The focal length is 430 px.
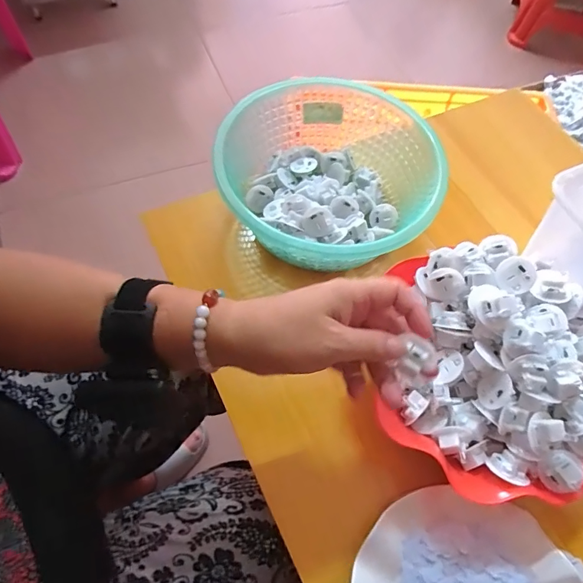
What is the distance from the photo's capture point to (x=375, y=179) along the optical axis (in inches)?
20.52

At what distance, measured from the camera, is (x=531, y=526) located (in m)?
0.36

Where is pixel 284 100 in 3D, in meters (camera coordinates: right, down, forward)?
(-0.008, -0.223, 0.497)

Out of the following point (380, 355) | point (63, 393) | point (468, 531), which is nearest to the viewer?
point (380, 355)

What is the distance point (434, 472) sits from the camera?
37.7cm

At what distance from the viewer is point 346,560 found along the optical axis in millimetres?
352

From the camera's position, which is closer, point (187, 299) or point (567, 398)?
point (187, 299)

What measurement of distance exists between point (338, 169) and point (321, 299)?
292mm

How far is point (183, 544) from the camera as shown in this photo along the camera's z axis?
0.40 meters

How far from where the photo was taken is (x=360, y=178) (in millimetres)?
528

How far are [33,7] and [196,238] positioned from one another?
1.66m

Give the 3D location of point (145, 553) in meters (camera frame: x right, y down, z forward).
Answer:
(-0.138, 0.247, 0.403)

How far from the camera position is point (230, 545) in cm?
39.6

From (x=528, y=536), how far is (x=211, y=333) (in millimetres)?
316

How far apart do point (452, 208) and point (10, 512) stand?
2.491ft

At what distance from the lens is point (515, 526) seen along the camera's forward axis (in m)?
0.36

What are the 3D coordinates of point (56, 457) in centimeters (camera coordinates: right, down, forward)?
(-24.2, 17.1, 44.0)

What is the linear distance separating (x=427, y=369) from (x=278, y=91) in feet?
1.17

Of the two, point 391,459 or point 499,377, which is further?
point 391,459

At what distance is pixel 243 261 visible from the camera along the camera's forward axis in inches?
19.88

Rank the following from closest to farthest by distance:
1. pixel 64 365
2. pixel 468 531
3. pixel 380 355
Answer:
pixel 380 355 → pixel 64 365 → pixel 468 531

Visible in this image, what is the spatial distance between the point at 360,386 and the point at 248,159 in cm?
34.8

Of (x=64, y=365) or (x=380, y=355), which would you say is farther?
(x=64, y=365)
